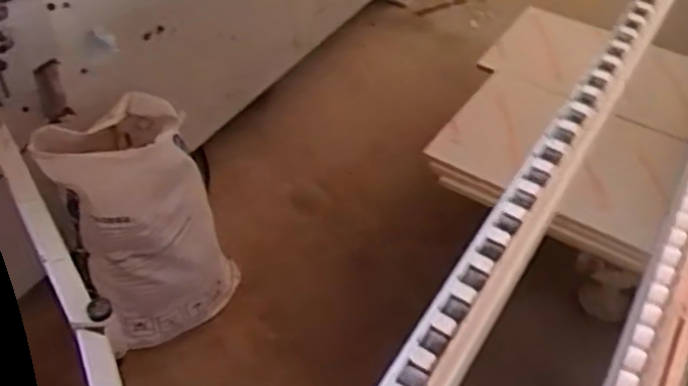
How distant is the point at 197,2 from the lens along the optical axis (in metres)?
1.734

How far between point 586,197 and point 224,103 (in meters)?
1.087

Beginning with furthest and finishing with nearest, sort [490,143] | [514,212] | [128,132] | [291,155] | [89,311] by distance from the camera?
[291,155] > [490,143] > [128,132] > [89,311] > [514,212]

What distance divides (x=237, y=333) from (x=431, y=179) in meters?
0.712

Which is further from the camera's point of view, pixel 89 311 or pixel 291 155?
pixel 291 155

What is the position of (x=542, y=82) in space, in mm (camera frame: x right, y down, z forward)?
(559, -310, 1992)

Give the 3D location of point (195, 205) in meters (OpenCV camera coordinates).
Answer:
(-0.333, 0.028, 1.588)

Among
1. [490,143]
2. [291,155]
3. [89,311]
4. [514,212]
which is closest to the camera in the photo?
[514,212]

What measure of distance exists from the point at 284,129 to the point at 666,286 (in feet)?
5.024

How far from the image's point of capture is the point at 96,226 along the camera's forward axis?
146.5 cm

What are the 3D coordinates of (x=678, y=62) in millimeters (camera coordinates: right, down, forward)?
(1081, -421, 2289)

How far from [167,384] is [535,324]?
2.779ft

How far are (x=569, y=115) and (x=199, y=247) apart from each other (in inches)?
36.18

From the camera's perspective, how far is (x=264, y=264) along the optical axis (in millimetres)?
1968

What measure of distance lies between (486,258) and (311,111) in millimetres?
1545

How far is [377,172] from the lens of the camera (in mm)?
2081

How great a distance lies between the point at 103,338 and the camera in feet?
3.308

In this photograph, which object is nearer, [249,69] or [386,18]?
[249,69]

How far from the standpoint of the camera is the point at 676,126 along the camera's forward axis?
212.0 centimetres

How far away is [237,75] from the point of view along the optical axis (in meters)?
1.981

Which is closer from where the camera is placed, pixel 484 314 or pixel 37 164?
pixel 484 314

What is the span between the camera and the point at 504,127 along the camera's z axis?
1901 millimetres

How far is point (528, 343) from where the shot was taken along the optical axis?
1.505 metres
